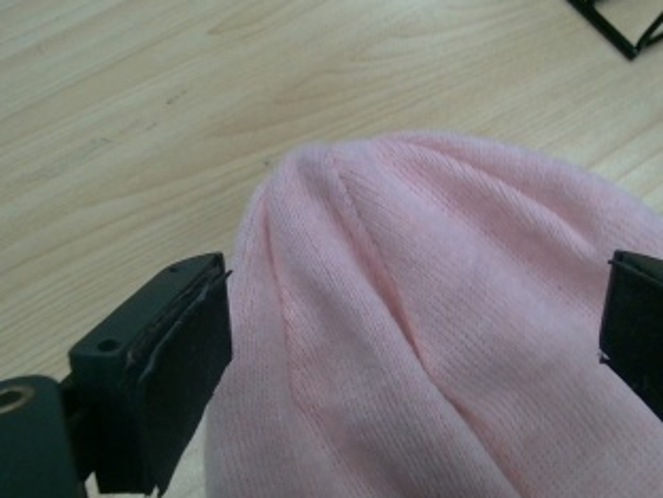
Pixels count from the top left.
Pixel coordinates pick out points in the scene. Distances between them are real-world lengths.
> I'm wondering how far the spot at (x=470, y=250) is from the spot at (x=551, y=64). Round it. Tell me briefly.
The distance is about 10 cm.
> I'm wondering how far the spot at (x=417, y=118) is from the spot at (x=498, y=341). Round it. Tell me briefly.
The distance is about 10 cm.
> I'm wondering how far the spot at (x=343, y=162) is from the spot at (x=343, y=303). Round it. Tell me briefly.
The distance is about 6 cm.
